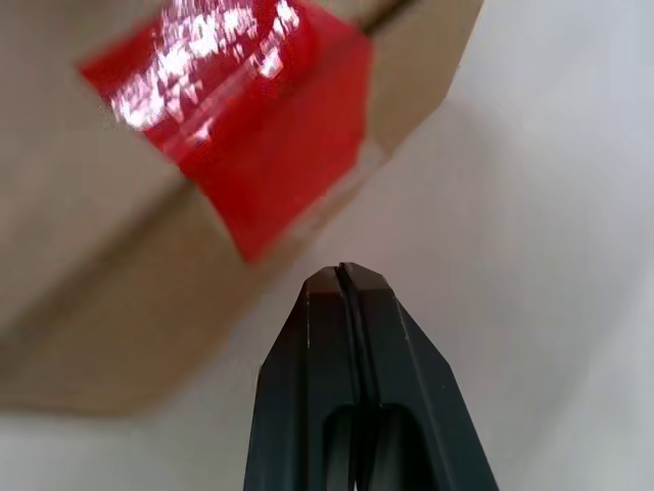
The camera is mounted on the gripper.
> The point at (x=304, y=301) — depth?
About 7.3 centimeters.
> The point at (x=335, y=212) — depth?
About 11.8 centimeters.
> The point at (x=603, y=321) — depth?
About 11.8 centimeters.
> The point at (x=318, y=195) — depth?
About 9.9 centimeters.
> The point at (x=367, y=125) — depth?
About 9.8 centimeters.
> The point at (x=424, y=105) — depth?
About 12.7 centimeters.
